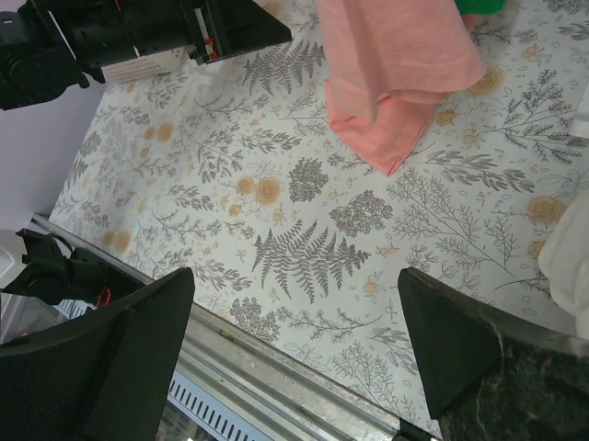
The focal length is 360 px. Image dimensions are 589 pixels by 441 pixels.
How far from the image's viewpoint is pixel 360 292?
40.3cm

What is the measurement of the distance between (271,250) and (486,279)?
0.819ft

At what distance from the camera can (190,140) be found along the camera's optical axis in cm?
59.8

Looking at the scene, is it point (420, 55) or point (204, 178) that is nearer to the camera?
point (420, 55)

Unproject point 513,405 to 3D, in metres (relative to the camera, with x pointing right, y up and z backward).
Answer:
(0.043, -0.036, -0.070)

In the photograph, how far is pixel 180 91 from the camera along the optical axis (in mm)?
642

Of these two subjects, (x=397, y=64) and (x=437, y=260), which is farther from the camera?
(x=437, y=260)

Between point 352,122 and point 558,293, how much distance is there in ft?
0.971

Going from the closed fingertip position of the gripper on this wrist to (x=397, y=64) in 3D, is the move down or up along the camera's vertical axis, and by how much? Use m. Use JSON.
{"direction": "up", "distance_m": 0.130}

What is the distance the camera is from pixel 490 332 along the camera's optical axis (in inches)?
3.15

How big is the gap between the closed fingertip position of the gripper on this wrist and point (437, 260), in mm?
269

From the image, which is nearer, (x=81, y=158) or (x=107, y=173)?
(x=107, y=173)

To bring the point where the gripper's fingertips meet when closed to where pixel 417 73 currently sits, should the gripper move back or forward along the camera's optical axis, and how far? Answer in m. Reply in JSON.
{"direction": "forward", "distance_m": 0.104}

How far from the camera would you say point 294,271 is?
448mm

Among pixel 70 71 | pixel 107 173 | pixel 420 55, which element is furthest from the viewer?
pixel 107 173

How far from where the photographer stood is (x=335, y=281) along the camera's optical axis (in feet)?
1.379

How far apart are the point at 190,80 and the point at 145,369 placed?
2.063ft

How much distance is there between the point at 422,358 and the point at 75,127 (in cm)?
88.5

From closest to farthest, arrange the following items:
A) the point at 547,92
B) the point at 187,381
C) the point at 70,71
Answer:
the point at 70,71, the point at 547,92, the point at 187,381

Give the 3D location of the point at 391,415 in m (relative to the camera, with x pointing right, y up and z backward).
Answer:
(0.094, -0.191, -0.357)

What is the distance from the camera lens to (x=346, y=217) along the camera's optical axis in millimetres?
433

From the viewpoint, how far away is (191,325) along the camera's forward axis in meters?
0.500

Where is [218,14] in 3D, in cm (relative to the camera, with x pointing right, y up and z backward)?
(-7.5, 19.9, -33.7)

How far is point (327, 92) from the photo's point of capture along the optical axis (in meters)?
0.490

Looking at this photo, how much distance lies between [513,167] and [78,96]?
0.829 metres

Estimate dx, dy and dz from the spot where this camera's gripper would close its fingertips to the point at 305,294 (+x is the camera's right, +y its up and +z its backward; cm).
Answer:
(0.9, -6.5, -28.4)

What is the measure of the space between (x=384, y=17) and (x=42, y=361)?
24.0cm
